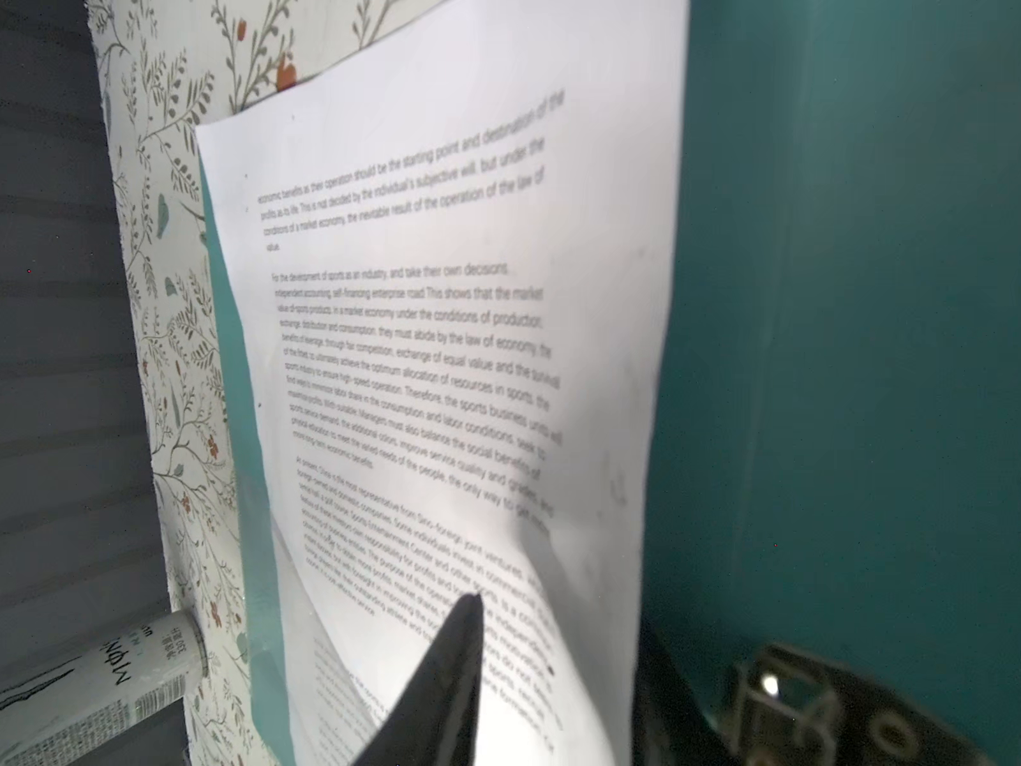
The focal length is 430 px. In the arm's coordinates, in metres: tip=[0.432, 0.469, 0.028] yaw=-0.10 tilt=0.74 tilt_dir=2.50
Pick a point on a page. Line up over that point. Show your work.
Page: at (443, 195)
Where the gripper would land: (569, 595)
Gap right in the picture ≈ -0.035 m
Gap up in the picture ≈ 0.090 m
Picture right, in the arm's axes = (cos(yaw), sin(yaw)) = (cos(-0.10), sin(-0.10)) = (0.995, -0.100)
Picture up, in the arm's axes = (-sin(yaw), cos(yaw)) = (0.100, 0.995)
Move = gap right · picture right + gap up · picture up = -0.035 · (0.995, -0.100) + 0.090 · (0.100, 0.995) = (-0.026, 0.093) m
Target = tip + move = (0.432, 0.469) + (-0.026, 0.093) = (0.406, 0.562) m
Length of the move = √((-0.026)² + 0.093²) = 0.097 m
Lined up before moving (within 0.02 m)? 0.097 ≥ 0.02, so no
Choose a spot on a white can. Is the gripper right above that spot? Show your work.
White can: at (64, 711)
Where the gripper would land: (569, 595)
Gap right in the picture ≈ -0.335 m
Gap up in the picture ≈ -0.168 m
Picture right, in the arm's axes = (cos(yaw), sin(yaw)) = (cos(-0.10), sin(-0.10)) = (0.995, -0.100)
Picture up, in the arm's axes = (-sin(yaw), cos(yaw)) = (0.100, 0.995)
Move = gap right · picture right + gap up · picture up = -0.335 · (0.995, -0.100) + (-0.168) · (0.100, 0.995) = (-0.350, -0.134) m
Target = tip + move = (0.432, 0.469) + (-0.350, -0.134) = (0.082, 0.335) m
Length of the move = √((-0.350)² + (-0.134)²) = 0.375 m
Lined up (within 0.02 m)? 0.375 ≥ 0.02, so no
